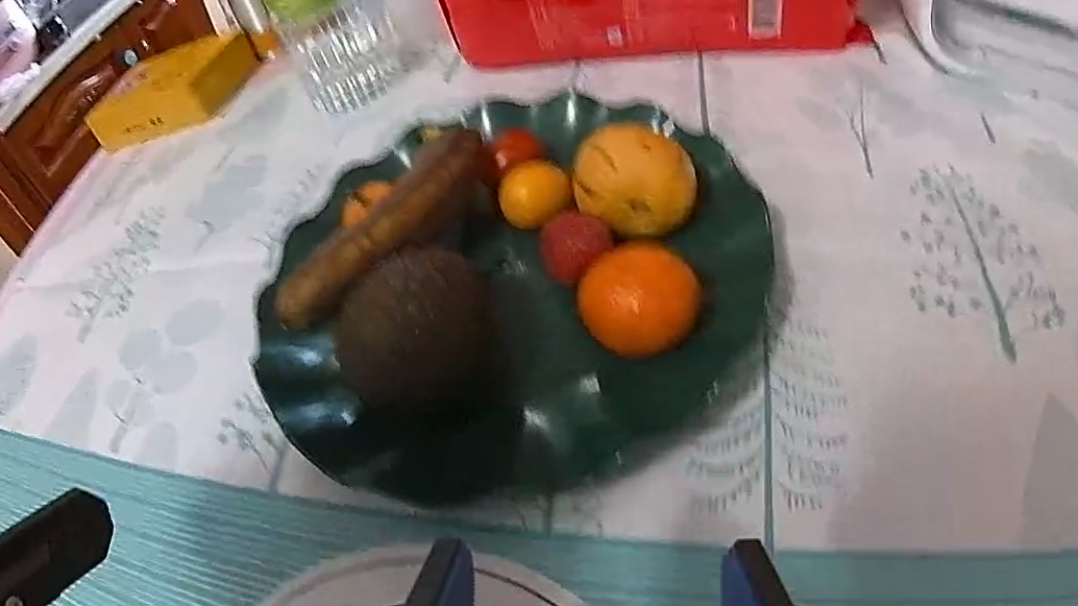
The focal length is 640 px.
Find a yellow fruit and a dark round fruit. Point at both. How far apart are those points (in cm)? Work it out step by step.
Yellow fruit: at (633, 178), depth ≈ 25.8 cm
Dark round fruit: at (413, 326), depth ≈ 21.9 cm
Gap in the image plane ≈ 10.4 cm
Depth gap = 25.8 - 21.9 = 3.9 cm
Straight-line distance = √(gap in the image plane² + depth gap²) = √(10.4² + 3.9²) = 11.1 cm
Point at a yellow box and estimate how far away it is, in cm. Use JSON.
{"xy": [172, 92], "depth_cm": 43.5}
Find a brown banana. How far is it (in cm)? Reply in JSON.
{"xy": [386, 240], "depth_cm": 24.7}
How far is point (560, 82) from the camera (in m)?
0.392
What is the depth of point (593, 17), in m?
0.364
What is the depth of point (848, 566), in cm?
20.8
